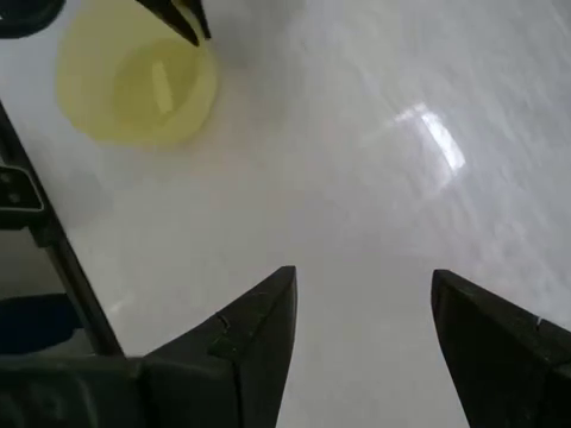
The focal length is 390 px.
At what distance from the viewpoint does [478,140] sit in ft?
0.917

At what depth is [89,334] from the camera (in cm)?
34.9

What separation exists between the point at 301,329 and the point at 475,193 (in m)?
0.171

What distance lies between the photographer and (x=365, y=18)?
12.00 inches

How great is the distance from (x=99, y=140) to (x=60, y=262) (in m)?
0.112

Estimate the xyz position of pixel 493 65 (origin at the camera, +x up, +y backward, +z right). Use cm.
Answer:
(11.4, -27.9, 15.9)

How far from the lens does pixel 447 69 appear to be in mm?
287

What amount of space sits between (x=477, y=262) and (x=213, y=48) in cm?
27.7

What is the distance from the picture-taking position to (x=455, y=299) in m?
0.082

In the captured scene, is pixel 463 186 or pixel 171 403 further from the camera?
pixel 463 186

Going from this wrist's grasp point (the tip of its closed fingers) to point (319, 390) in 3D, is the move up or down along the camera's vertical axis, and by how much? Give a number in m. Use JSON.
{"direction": "down", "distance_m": 0.119}

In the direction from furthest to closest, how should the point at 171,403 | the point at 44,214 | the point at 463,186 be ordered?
1. the point at 44,214
2. the point at 463,186
3. the point at 171,403

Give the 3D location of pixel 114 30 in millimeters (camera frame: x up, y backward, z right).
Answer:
(161, -354, -148)

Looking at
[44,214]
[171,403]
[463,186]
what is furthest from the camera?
[44,214]

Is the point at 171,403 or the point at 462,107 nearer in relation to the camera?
the point at 171,403

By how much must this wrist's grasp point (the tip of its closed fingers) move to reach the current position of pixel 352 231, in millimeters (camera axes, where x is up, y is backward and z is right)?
(5, -192, 30)

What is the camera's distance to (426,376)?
0.281m

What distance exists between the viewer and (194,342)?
0.216ft

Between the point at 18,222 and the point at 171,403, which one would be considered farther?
the point at 18,222

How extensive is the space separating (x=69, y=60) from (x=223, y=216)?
0.638 feet

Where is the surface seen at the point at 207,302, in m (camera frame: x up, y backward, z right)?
(-0.073, -0.325, -0.063)

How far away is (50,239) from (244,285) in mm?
182

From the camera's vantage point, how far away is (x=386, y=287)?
0.291 meters

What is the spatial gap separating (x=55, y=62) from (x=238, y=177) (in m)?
0.210

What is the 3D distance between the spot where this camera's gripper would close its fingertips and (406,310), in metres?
0.200

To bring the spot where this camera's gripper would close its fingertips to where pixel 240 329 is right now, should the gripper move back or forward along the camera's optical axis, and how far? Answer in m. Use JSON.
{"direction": "back", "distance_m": 0.038}

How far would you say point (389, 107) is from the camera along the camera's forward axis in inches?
11.69
